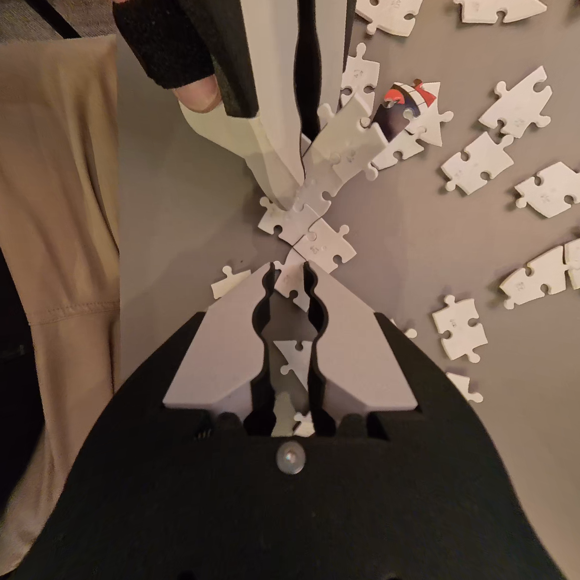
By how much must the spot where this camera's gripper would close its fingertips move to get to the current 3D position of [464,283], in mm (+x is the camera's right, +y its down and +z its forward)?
(105, 11, -5)

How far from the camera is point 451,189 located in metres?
0.142

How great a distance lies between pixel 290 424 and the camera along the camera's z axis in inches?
6.37

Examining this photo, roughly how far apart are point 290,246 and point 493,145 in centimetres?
12.9

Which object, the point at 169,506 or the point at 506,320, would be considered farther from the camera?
the point at 506,320

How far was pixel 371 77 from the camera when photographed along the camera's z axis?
0.144 meters

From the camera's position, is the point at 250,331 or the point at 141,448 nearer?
the point at 141,448

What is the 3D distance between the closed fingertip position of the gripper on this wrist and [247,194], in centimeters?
5.4

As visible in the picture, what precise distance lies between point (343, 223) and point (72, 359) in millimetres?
223

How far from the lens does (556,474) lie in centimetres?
14.8

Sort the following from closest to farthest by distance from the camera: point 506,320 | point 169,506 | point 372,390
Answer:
point 169,506
point 372,390
point 506,320

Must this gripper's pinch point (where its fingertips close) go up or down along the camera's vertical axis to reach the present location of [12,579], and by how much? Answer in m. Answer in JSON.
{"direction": "down", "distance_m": 0.061}

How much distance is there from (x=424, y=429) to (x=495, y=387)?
0.435 ft

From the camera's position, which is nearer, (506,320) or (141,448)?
(141,448)

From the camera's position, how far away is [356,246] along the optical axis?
6.00 inches

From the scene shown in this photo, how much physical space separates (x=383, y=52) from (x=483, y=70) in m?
0.058

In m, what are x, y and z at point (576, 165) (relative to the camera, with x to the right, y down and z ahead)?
(0.163, -0.070, 0.138)

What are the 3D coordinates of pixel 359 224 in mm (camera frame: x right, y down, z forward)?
(43, -41, 152)

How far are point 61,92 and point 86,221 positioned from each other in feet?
0.299

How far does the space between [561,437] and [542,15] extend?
0.798ft

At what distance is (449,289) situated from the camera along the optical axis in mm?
149

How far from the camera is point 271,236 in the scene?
0.513ft

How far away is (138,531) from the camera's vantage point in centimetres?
4.0

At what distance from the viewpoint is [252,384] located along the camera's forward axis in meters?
0.069

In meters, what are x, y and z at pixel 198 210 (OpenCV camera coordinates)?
(-0.060, -0.053, 0.160)

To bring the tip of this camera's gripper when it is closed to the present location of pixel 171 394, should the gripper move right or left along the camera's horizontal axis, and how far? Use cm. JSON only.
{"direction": "left", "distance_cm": 3.2}

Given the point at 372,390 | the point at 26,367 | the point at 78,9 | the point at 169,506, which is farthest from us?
the point at 78,9
